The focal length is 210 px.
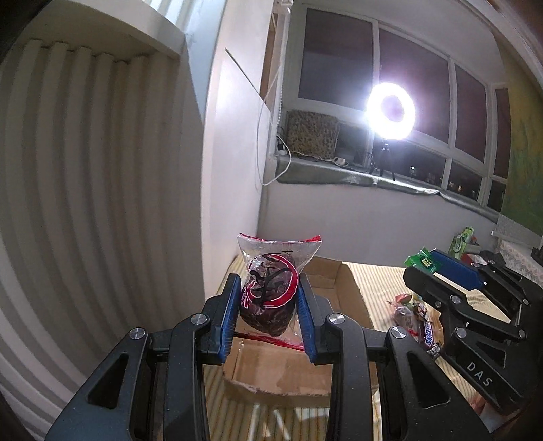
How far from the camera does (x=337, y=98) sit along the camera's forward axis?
1302 mm

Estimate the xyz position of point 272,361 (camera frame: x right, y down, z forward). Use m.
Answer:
(0.005, 0.171, 0.224)

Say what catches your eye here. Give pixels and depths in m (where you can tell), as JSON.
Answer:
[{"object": "green packet", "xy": [421, 261]}, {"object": "open cardboard box", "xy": [288, 370], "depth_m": 0.213}]

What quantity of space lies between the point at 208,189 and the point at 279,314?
17.9 cm

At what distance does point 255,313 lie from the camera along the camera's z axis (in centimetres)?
9.9

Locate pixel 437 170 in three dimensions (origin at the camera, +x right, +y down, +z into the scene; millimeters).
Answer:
(1541, -505, 1376)

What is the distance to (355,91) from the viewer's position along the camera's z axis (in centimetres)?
126.1

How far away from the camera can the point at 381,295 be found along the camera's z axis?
0.37m

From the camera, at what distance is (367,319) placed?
23.4 cm

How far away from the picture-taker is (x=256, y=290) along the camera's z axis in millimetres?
105

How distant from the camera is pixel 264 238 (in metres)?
0.94

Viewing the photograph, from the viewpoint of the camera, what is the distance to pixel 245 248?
0.13m

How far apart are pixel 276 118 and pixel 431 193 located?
0.82 metres

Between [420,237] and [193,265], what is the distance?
3.445 feet

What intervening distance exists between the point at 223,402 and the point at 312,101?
1.64m

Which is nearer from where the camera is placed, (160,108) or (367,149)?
(160,108)

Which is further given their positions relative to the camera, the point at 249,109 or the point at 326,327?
the point at 249,109

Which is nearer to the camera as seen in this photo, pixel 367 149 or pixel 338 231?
pixel 338 231
